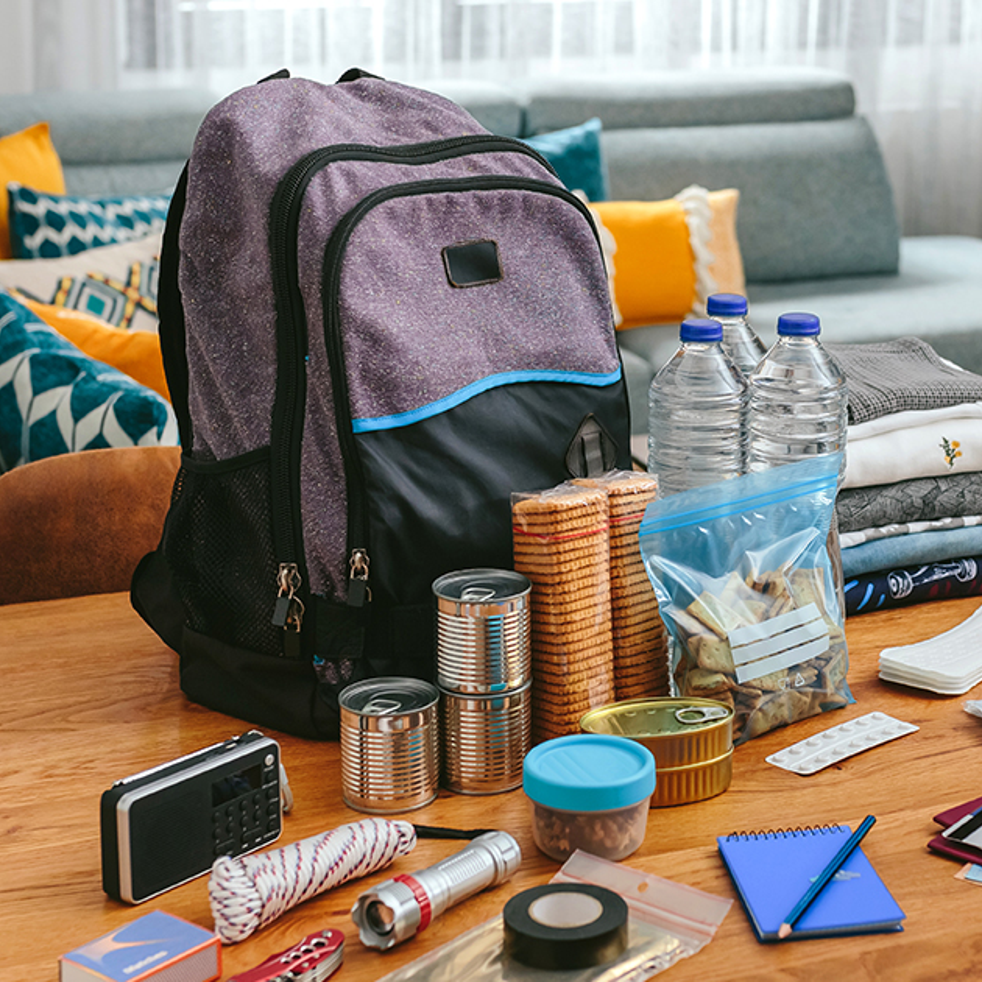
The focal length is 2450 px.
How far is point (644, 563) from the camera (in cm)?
156.4
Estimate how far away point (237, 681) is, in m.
1.608
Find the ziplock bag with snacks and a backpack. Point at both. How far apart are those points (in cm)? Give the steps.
Ziplock bag with snacks: at (755, 593), depth ≈ 158.4 cm
Backpack: at (362, 384), depth ≈ 155.6 cm
Difference in the image plane ≈ 28.3 cm
Depth difference = 158.4 - 155.6 = 2.8 cm
Straight-line distance = √(difference in the image plane² + depth difference²) = √(28.3² + 2.8²) = 28.4 cm
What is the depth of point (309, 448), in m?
1.559
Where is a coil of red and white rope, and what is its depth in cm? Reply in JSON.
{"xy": [300, 873], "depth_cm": 139.2}
